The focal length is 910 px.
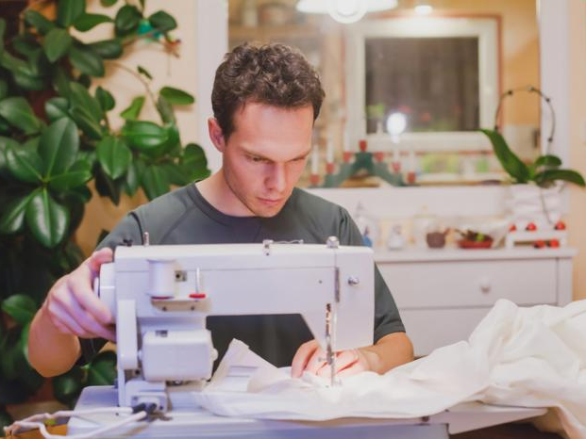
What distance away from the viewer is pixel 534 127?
3.79 metres

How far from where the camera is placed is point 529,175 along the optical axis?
3.60 metres

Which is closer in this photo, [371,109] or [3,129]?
[3,129]

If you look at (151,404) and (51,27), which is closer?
(151,404)

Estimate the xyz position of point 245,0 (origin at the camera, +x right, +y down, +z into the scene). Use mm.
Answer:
(-188, -876, 3646)

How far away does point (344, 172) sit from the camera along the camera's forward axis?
3.69 metres

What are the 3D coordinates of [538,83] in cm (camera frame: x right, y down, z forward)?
(101, -56, 377)

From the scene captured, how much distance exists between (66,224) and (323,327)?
1.61 m

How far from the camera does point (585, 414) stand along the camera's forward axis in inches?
53.6

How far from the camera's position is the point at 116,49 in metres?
3.37

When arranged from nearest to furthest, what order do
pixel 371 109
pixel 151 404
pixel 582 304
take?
1. pixel 151 404
2. pixel 582 304
3. pixel 371 109

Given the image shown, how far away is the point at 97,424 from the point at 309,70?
0.74m

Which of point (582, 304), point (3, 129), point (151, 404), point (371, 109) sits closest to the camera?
point (151, 404)

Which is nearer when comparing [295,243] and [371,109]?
[295,243]

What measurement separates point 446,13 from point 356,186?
798mm

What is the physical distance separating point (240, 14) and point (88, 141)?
856 mm

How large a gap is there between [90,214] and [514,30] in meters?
1.87

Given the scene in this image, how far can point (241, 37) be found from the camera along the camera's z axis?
3640 millimetres

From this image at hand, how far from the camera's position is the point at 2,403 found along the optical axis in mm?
3126

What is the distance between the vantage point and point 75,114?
3.09 m

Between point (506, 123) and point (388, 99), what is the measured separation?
509 mm

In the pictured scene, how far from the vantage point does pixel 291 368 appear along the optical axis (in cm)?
156

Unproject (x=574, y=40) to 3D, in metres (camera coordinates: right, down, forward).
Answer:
(1.14, -0.73, 3.72)
